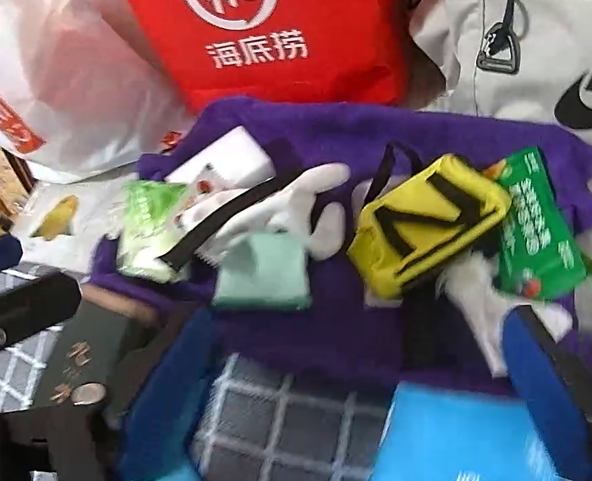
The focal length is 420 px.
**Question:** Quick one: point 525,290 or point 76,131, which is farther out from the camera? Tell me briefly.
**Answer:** Out of point 76,131 and point 525,290, the one further from the camera is point 76,131.

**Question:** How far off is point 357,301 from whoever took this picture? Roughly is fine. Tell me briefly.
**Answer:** The z-distance from the camera to point 357,301 is 11 inches.

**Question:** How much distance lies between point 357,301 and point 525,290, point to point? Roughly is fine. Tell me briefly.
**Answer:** Going straight from point 357,301 to point 525,290 covers 4 inches.

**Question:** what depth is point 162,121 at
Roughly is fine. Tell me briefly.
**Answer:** Point 162,121 has a depth from the camera of 17 inches.

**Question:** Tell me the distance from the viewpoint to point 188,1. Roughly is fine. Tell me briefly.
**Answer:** The depth of point 188,1 is 12 inches.

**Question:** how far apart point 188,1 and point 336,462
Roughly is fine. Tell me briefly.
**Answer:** The actual distance between point 188,1 and point 336,462 is close to 14 inches.

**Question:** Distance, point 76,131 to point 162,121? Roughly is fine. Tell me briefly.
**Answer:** The actual distance between point 76,131 and point 162,121 is close to 4 inches.

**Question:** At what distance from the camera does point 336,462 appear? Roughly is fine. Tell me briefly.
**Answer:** Seen from the camera, point 336,462 lies at a depth of 9 inches.

